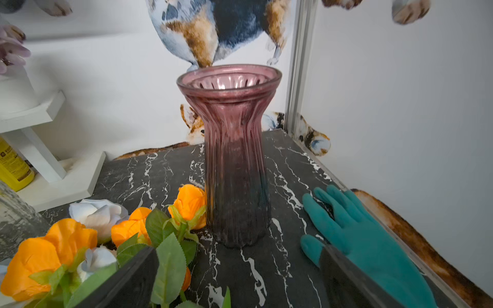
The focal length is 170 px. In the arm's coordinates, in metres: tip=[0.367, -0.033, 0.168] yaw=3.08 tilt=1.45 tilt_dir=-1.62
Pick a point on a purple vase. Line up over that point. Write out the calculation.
Purple vase: pixel (234, 160)
Going straight down, the gripper lands: below the picture
Offset right in the picture ~ -0.008 m
Offset up in the picture ~ 0.099 m
Picture right, in the arm's axes = (cos(yaw), sin(yaw)) = (cos(3.08), sin(3.08)) = (-0.998, 0.062)
Picture up, in the arm's axes = (-sin(yaw), cos(yaw)) = (-0.062, -0.998)
Move = offset right * picture right + offset up * picture up = -0.008 * (-0.998, 0.062) + 0.099 * (-0.062, -0.998) = (0.002, -0.099) m
Target = tip + move = (0.367, -0.033) + (0.002, -0.099) = (0.369, -0.132) m
Distance to move = sqrt(0.002**2 + (-0.099)**2) = 0.099 m
Already lined up (within 0.02 m)? 0.099 >= 0.02, so no
